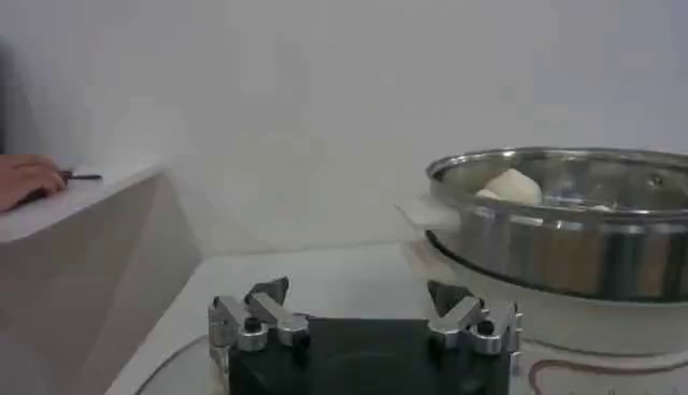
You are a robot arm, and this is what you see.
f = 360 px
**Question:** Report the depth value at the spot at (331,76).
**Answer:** 65.6 centimeters

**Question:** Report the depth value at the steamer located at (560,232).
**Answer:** 26.3 centimeters

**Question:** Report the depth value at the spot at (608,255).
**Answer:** 25.4 centimeters

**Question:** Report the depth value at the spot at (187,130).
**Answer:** 68.4 centimeters

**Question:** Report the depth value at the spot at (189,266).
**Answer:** 77.4 centimeters

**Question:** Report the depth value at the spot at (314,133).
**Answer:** 68.9 centimeters

